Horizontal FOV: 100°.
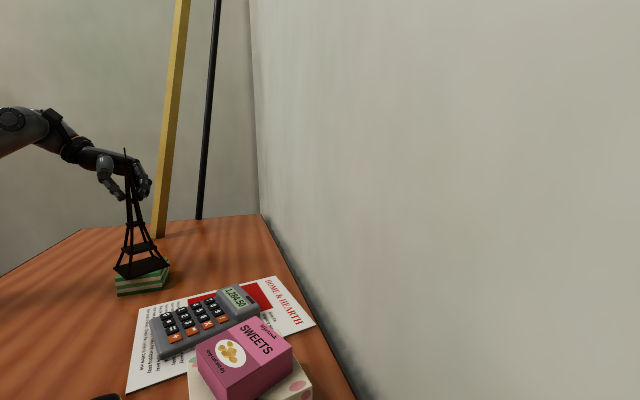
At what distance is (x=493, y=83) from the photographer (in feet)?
0.567

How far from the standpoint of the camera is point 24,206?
1212 millimetres

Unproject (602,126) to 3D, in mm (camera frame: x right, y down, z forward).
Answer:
(129, -34, 125)

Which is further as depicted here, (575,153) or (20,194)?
(20,194)

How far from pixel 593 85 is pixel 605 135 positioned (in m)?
0.024

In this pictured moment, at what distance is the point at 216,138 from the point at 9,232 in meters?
0.986

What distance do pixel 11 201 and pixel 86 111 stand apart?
50.8 centimetres

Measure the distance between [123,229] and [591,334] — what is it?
1325 millimetres

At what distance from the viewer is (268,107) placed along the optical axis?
1.016 meters

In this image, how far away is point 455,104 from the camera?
20.2cm

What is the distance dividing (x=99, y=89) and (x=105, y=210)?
0.556 m

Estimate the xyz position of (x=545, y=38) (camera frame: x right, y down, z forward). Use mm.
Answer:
(119, -85, 144)

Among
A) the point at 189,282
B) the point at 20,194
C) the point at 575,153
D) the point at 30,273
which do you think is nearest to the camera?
the point at 575,153

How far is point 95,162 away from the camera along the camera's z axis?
1.983 feet

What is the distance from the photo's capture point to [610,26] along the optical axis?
4.71 inches

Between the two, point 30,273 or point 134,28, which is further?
point 134,28

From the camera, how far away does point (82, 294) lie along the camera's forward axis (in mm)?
614

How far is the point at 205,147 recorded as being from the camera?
3.870ft

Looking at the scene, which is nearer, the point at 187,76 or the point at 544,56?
the point at 544,56

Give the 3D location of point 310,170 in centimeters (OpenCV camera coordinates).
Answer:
(-2.0, -6.1, 56.4)

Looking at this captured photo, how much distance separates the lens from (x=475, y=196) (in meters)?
0.191

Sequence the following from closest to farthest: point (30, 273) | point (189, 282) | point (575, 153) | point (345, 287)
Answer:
point (575, 153)
point (345, 287)
point (189, 282)
point (30, 273)

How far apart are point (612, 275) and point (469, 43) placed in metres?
0.158
